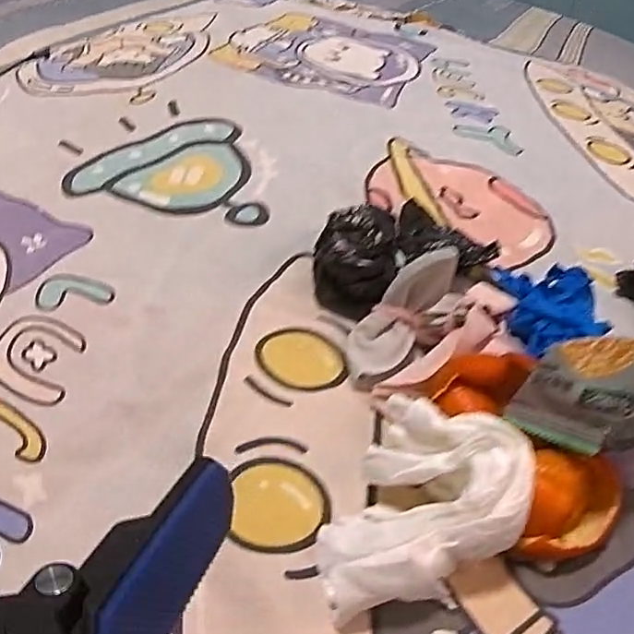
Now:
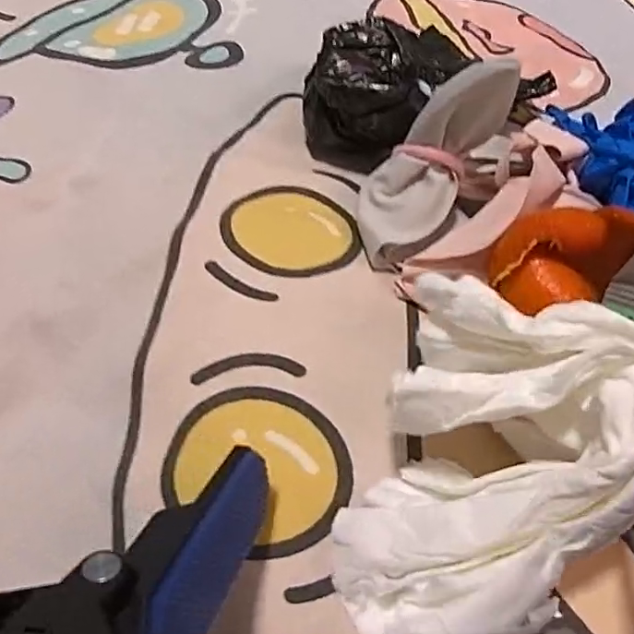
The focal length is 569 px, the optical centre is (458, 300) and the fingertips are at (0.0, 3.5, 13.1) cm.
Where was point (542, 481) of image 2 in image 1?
[435, 509]
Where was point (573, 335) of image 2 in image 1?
[468, 430]
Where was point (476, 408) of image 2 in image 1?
[407, 468]
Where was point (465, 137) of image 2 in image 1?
[421, 300]
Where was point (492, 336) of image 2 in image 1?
[427, 433]
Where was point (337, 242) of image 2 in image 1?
[332, 369]
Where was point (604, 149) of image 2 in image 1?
[527, 305]
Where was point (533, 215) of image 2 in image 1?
[462, 356]
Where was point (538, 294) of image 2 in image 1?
[457, 407]
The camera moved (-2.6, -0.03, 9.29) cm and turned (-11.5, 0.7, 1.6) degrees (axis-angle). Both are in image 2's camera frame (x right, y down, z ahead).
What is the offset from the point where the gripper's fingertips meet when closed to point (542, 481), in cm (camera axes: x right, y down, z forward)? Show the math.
In image 1: (435, 509)
Lens distortion: small
Without the rotation = (435, 509) rotated by (11.5, -0.7, -1.6) degrees = (433, 387)
Disparity in x = 433 - 542 = -109 px
Pixels from centre = 433 - 458 = -25 px
Depth = (focal length × move right - pixels from centre × move ahead) / disparity = (569 × (-2.6) - (-25) × 9.29) / (-109) = (-1479.4 - (-232.25)) / (-109) = -1247.15 / (-109) = 11.4 cm
Right of the camera ≈ 1.8 cm
Down from the camera ≈ 3.8 cm
From the fingertips = (right, down, depth) - fingertips = (1.8, 3.8, 11.4) - (0.0, 3.5, 13.1) = (1.8, 0.3, -1.7) cm
Between the fingers? yes
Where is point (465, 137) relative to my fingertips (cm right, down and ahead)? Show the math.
In image 1: (421, 300)
Lens distortion: small
Without the rotation = (421, 300) rotated by (11.5, -0.7, -1.6) degrees = (412, 185)
Disparity in x = 412 - 465 = -53 px
Pixels from centre = 412 - 458 = -46 px
Depth = (focal length × move right - pixels from centre × move ahead) / disparity = (569 × (-2.6) - (-46) × 9.29) / (-53) = (-1479.4 - (-427.34)) / (-53) = -1052.06 / (-53) = 19.9 cm
Right of the camera ≈ 0.2 cm
Down from the camera ≈ -5.9 cm
From the fingertips = (right, down, depth) - fingertips = (0.2, -5.9, 19.9) - (0.0, 3.5, 13.1) = (0.2, -9.4, 6.8) cm
Between the fingers? no
